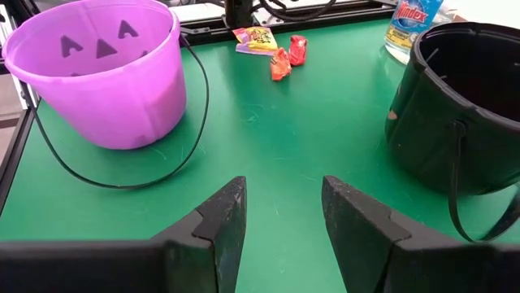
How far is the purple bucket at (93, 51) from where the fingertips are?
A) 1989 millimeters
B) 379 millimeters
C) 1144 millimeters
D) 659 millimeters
B) 379 millimeters
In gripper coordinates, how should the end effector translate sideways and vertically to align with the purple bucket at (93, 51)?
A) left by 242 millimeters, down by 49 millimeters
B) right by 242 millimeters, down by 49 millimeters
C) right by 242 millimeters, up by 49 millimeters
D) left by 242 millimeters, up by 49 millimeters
D) left by 242 millimeters, up by 49 millimeters
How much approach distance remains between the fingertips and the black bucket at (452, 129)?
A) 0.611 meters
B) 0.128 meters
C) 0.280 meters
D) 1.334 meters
B) 0.128 meters
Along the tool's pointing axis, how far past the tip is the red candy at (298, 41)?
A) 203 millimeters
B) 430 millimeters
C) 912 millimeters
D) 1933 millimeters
B) 430 millimeters
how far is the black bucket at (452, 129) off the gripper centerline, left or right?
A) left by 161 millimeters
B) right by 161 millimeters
B) right by 161 millimeters
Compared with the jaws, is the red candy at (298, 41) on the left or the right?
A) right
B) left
A) right
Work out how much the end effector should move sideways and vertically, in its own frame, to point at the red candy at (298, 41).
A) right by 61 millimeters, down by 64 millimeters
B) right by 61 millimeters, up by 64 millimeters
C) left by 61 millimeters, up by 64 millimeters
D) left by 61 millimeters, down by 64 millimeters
B) right by 61 millimeters, up by 64 millimeters
